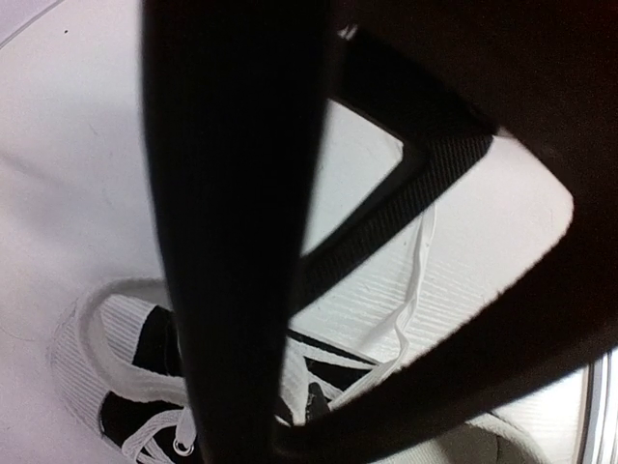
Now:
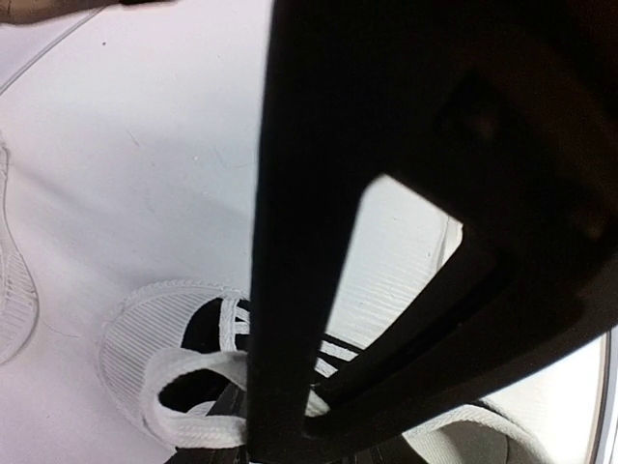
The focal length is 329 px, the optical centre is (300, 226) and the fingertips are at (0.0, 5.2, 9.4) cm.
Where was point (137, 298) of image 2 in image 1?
[90, 297]
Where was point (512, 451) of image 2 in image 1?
[503, 451]
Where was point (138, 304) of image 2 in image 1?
[91, 305]
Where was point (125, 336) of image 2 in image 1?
[77, 340]
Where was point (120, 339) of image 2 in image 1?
[72, 343]
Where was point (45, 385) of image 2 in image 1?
[2, 393]
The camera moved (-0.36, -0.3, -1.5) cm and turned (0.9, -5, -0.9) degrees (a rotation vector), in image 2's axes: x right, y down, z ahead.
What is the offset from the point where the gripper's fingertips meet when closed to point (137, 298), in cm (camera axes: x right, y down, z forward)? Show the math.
Same point in image 1: (90, 297)
Lens distortion: too large to triangulate
Depth by eye: about 15.1 cm
Right of the camera: about -8.3 cm
Down from the camera: about 3.7 cm
Offset = (right, down, depth) - fingertips = (-8.3, 3.7, 15.1) - (0.0, 5.2, 9.4) = (-8.3, -1.5, 5.7) cm
Between the fingers? no
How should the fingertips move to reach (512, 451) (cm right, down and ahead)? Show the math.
Same point in image 1: (503, 451)
Lens distortion: too large to triangulate
Depth by eye: about 12.5 cm
Right of the camera: about 11.6 cm
Down from the camera: about 12.4 cm
Offset = (right, down, depth) - fingertips = (11.6, 12.4, 12.5) - (0.0, 5.2, 9.4) = (11.6, 7.2, 3.1) cm
Between the fingers? no
